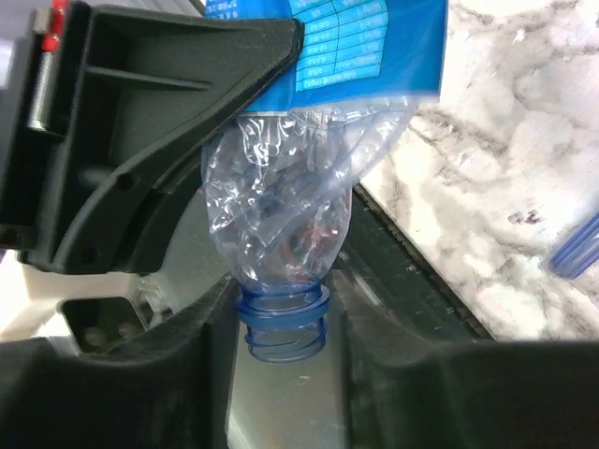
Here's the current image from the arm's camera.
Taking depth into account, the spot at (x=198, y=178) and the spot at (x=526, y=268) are twenty-seven centimetres apart.
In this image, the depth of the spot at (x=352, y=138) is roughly eleven centimetres.
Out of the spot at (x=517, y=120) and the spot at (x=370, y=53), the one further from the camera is the spot at (x=517, y=120).
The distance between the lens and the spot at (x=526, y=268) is twenty-nine centimetres.
